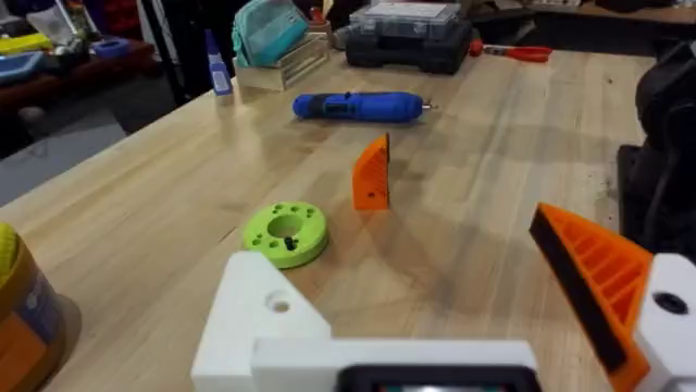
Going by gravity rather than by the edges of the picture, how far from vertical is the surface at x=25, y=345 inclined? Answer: 5°
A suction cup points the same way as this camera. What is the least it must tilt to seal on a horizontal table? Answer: 53°
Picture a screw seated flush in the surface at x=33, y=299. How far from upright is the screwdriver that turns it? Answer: 84°
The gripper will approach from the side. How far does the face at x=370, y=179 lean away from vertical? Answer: 7°
